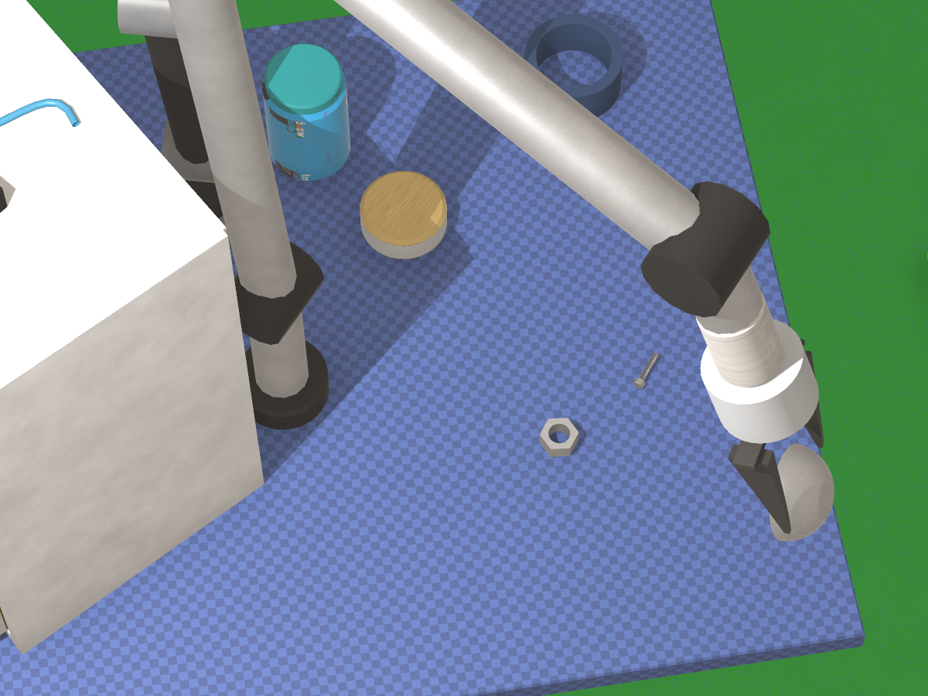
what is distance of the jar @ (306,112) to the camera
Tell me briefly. About 2.81 m from the camera.
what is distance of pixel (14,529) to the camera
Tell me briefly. About 2.48 m from the camera.
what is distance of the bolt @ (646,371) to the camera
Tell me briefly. About 2.81 m from the camera.
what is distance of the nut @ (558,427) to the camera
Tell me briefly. About 2.78 m from the camera.
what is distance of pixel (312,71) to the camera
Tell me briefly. About 2.82 m from the camera.
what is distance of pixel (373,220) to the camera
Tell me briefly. About 2.86 m from the camera.
